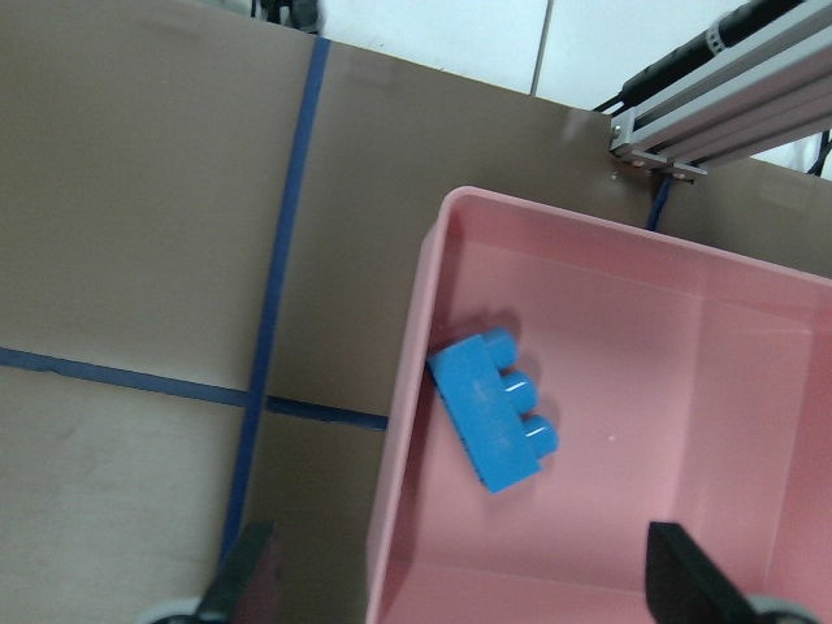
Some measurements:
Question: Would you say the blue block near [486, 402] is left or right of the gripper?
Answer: Looks like right.

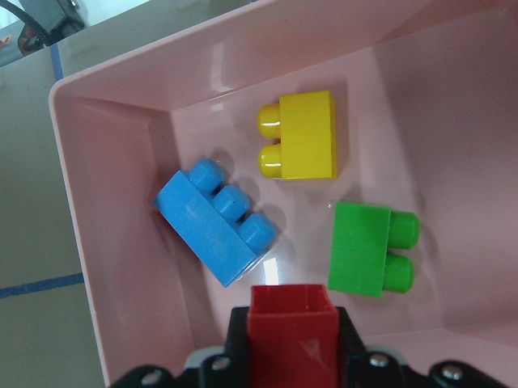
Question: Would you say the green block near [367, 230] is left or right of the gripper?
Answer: Looks like right.

